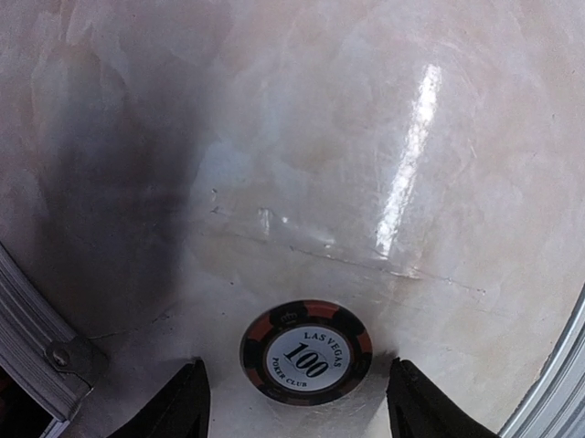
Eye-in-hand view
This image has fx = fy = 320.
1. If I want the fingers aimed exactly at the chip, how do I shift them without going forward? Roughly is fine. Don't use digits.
right by three millimetres / up by nine millimetres
